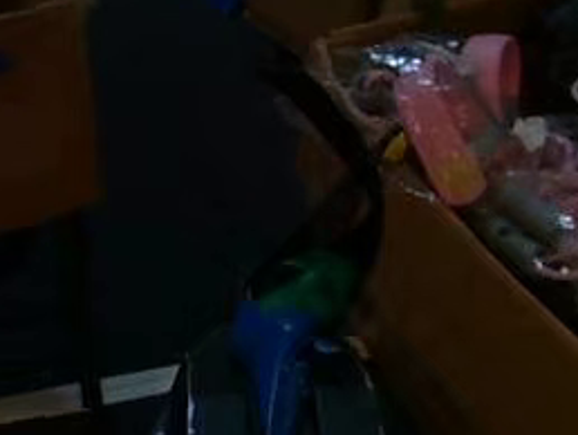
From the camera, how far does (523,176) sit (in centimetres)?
85.6

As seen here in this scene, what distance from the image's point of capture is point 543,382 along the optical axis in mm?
769

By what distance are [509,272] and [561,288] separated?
52 mm

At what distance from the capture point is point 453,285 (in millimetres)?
847

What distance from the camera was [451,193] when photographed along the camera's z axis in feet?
2.759

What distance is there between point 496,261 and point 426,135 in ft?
0.427

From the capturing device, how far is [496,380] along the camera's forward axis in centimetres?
82.6

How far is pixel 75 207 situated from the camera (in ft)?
2.310

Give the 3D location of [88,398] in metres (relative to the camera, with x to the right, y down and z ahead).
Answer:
(-0.208, 0.188, 0.936)

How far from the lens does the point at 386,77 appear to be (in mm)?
882

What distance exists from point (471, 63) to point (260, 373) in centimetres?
86.7

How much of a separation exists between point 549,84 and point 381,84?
0.667 feet

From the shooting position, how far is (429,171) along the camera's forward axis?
843 millimetres

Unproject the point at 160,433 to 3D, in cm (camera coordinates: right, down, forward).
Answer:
(-1.2, 2.1, 8.8)

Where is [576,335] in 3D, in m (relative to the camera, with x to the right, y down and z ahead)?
(0.229, 0.095, 0.763)

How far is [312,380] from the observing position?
0.089m

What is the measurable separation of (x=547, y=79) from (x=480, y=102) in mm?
121
